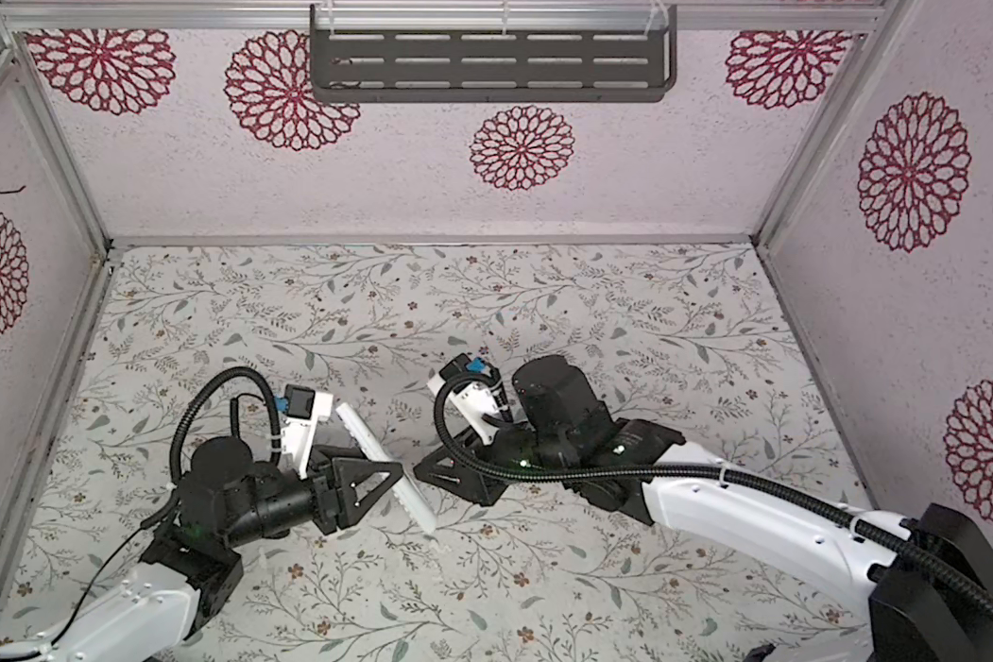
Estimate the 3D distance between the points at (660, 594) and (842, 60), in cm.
79.5
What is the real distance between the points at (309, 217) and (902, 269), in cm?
90.2
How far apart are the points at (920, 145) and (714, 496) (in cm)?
68.0
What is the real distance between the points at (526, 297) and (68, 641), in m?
0.84
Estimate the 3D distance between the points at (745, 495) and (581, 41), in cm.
66.3
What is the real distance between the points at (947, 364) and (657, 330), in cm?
36.6
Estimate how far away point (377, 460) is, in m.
0.75
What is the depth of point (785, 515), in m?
0.50
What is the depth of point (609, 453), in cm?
62.0
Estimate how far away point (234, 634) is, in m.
0.83
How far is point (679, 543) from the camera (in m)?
0.90
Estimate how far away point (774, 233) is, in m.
1.24
